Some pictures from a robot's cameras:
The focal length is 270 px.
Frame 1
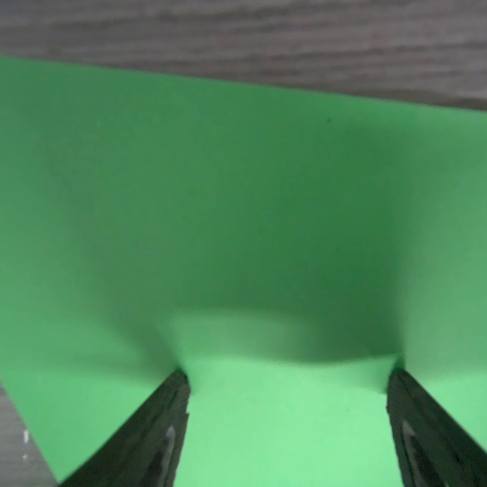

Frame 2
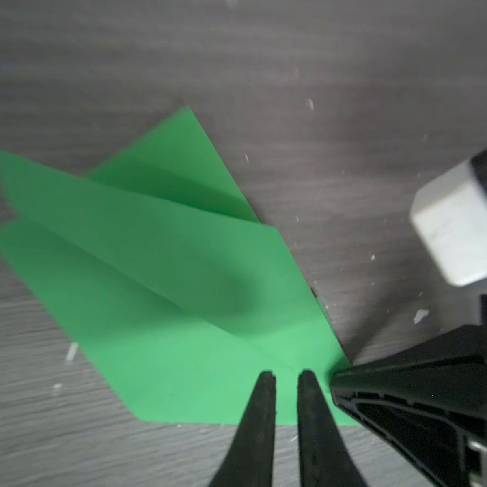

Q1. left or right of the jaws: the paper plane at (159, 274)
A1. Left

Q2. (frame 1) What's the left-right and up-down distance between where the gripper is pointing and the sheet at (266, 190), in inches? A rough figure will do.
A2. Left: 0 inches, up: 3 inches

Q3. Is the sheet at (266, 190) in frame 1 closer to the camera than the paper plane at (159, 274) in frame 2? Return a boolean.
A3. True

